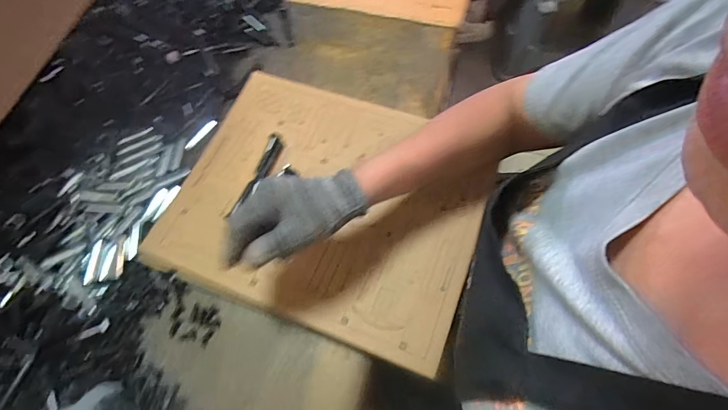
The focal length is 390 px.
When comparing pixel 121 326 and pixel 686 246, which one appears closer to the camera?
pixel 686 246

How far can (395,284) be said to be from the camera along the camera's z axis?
43.8 cm

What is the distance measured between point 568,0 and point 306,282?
3.278 ft

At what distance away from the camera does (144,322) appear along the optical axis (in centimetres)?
45.0

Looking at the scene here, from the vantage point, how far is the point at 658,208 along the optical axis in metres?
0.199

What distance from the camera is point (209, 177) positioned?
0.505m

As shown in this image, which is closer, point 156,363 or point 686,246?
point 686,246

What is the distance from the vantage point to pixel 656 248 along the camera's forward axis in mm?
196

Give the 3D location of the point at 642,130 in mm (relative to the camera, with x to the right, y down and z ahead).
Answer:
(159, -43, 225)

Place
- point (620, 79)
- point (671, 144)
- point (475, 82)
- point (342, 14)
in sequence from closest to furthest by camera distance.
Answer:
1. point (671, 144)
2. point (620, 79)
3. point (342, 14)
4. point (475, 82)

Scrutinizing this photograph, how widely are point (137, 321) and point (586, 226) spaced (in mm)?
462

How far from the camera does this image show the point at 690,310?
170mm

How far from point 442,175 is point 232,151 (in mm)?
282

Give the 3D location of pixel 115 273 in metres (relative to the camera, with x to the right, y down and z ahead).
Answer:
(-0.296, 0.082, 0.470)

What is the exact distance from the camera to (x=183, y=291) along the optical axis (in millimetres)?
465

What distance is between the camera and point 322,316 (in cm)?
42.4

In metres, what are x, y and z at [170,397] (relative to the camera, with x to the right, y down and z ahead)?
(-0.200, 0.199, 0.407)

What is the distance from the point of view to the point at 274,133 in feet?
1.683

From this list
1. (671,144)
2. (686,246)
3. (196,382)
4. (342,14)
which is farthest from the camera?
(342,14)

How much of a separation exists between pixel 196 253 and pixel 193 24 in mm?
313

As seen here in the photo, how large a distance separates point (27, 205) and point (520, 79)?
58.0 centimetres

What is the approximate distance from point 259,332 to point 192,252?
4.93 inches

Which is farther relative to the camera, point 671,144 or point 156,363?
point 156,363
